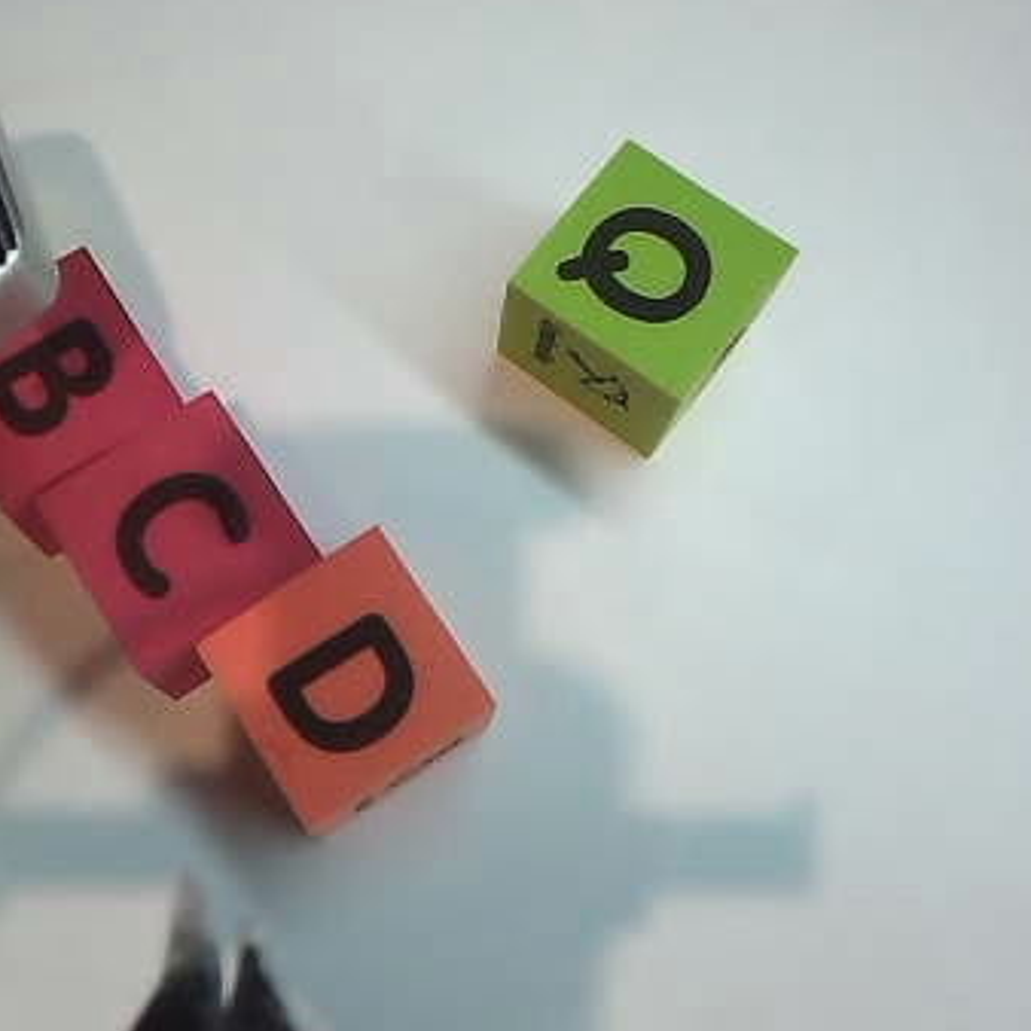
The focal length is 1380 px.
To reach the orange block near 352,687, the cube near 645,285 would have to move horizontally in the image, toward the left.
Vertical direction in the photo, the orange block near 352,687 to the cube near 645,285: up.
